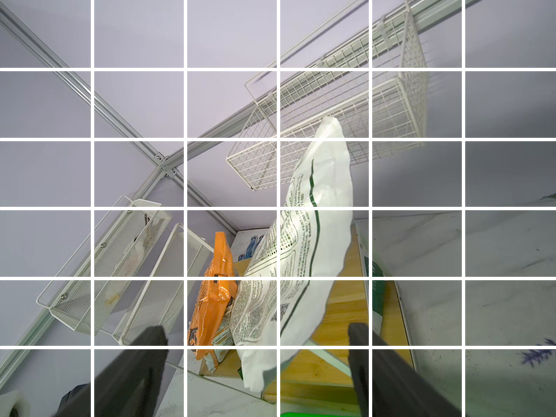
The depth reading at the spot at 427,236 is 535 millimeters.
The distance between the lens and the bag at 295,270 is 178 millimeters.
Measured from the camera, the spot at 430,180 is 492 millimeters away.
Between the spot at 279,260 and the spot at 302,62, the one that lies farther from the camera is the spot at 302,62.
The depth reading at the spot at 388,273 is 485 millimeters.
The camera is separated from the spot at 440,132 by 416 millimeters.
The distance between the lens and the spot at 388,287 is 480 millimeters.
